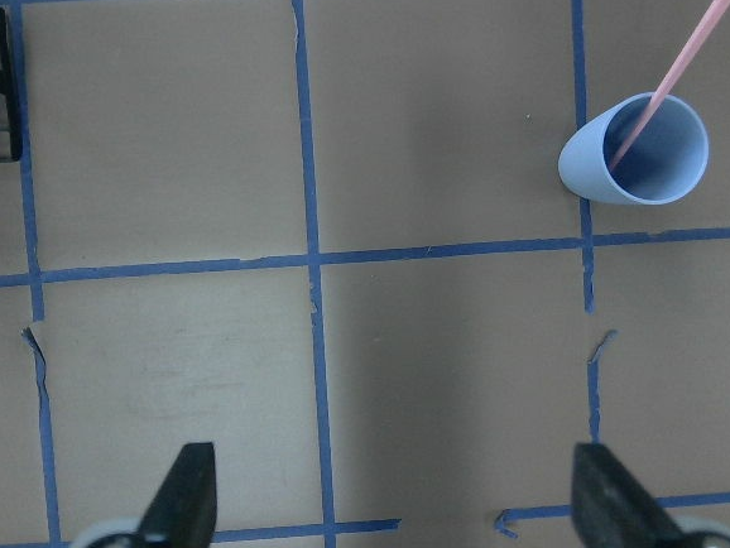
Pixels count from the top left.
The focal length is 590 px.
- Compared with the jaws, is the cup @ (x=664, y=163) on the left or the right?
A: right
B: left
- A
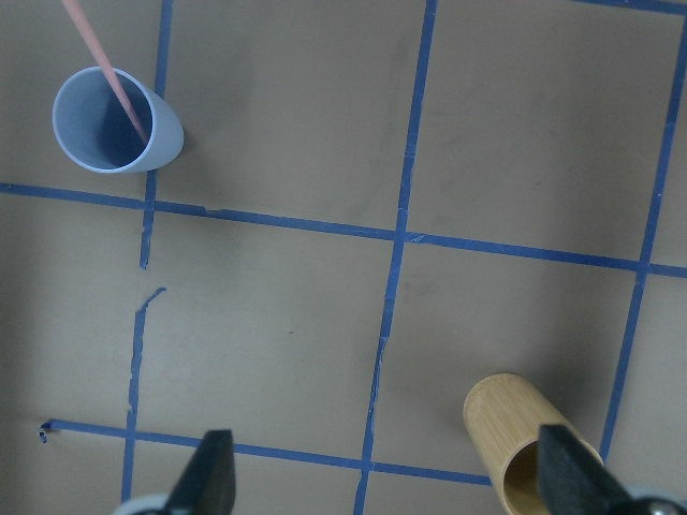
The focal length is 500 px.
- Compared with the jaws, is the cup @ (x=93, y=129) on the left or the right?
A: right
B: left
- B
